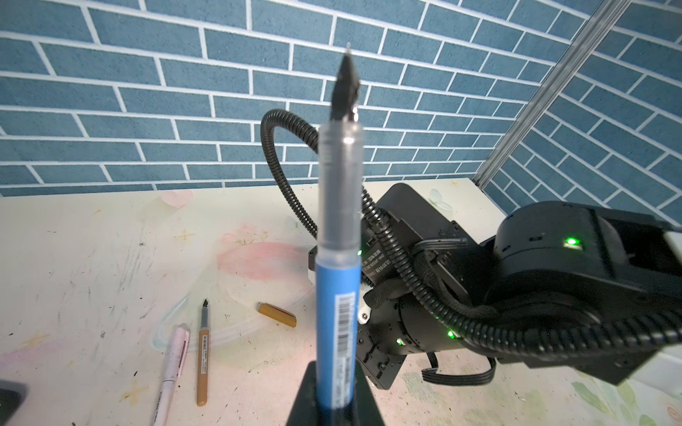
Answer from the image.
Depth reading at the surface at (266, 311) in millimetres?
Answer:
346 millimeters
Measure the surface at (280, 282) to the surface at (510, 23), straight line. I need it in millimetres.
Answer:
620 millimeters
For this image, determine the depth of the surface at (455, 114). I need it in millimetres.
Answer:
570 millimeters
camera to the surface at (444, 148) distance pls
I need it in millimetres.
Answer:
640 millimeters
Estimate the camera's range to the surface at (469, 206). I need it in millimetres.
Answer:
650 millimeters
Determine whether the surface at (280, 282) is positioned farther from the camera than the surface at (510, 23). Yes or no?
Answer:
no
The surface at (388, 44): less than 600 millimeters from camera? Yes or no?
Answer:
yes
